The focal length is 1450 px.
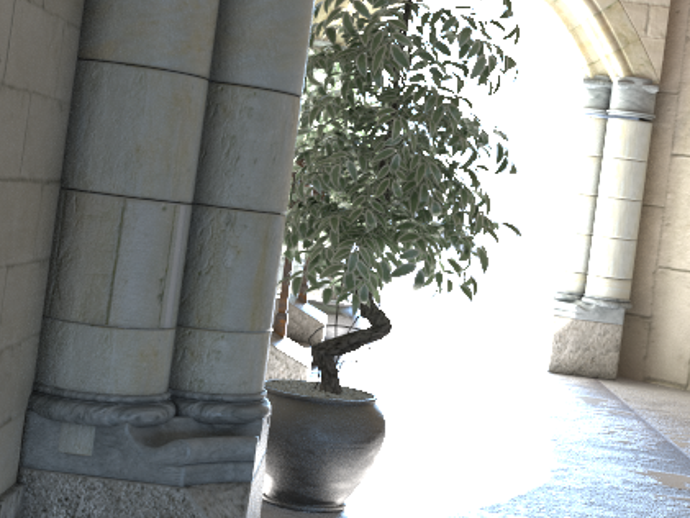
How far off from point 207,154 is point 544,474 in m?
2.67

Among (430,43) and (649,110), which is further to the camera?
(649,110)

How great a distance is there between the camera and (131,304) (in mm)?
2603

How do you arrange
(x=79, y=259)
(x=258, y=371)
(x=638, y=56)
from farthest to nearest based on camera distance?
(x=638, y=56)
(x=258, y=371)
(x=79, y=259)

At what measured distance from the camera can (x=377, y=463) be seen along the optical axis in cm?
488

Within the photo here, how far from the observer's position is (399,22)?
12.5ft

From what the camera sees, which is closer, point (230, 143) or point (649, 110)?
point (230, 143)

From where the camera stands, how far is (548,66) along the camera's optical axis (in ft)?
33.5

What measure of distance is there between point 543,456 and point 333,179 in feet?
6.50

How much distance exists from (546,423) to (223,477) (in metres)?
3.79

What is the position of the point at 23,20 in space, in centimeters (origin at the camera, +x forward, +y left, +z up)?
(221, 48, 36)

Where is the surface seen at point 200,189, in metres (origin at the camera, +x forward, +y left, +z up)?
(2.75, 0.27, 0.13)

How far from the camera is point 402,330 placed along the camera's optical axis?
993cm

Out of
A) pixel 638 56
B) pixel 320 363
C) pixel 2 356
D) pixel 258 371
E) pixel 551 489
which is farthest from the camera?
pixel 638 56

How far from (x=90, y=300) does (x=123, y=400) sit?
19 centimetres

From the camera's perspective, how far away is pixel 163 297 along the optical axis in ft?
8.68

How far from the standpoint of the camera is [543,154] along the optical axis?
10.2m

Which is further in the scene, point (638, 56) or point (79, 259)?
point (638, 56)

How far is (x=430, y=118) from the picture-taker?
3844 millimetres

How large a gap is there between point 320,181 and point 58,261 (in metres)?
1.41

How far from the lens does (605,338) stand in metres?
8.38

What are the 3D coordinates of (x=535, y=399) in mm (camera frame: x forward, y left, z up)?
(7098, -932, -684)

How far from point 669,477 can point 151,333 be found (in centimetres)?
314
